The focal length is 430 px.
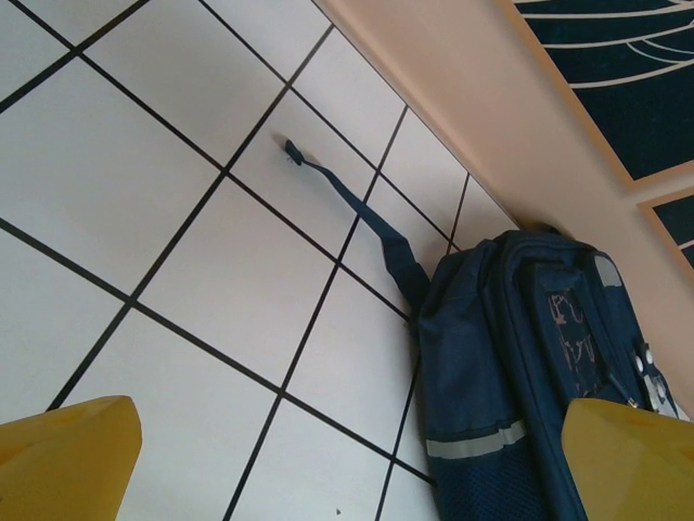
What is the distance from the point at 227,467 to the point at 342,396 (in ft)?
0.280

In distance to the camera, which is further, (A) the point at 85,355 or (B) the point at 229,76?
(B) the point at 229,76

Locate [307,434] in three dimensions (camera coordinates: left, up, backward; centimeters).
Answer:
(2.3, -10.4, -25.9)

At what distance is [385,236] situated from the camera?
0.338 meters

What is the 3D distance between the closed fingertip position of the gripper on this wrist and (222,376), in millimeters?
161

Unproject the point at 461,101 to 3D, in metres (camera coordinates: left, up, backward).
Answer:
(-0.116, 0.161, -0.427)

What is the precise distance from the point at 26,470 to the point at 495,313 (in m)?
0.278

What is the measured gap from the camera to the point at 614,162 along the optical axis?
431 millimetres

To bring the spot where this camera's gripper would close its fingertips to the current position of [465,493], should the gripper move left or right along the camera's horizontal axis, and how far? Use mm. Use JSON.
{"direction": "right", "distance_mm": 75}

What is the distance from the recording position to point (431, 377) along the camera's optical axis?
290 mm

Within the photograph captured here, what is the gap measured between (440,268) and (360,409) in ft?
0.399

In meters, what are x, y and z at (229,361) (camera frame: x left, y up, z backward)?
(0.065, -0.056, -0.241)

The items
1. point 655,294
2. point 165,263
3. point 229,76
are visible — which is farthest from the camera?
point 655,294

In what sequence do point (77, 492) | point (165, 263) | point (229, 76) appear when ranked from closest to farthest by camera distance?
point (77, 492) → point (165, 263) → point (229, 76)

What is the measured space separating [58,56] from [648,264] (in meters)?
0.602

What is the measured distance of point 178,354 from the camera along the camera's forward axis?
0.739 ft

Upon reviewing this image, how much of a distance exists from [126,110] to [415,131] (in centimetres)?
26.2

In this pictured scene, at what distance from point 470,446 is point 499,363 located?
2.30 inches

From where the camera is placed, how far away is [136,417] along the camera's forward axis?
9.3 centimetres

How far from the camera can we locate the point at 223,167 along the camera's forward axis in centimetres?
27.2

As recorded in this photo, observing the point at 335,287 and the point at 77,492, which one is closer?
the point at 77,492

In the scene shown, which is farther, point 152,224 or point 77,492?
point 152,224

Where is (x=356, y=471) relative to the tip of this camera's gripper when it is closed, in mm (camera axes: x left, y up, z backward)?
(-6, -99, -180)

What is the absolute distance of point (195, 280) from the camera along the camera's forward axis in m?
0.241

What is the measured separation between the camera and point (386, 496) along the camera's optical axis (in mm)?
283

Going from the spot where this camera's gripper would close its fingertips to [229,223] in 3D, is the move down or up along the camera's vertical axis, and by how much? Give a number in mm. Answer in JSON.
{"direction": "up", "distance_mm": 59}

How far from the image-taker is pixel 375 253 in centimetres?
33.7
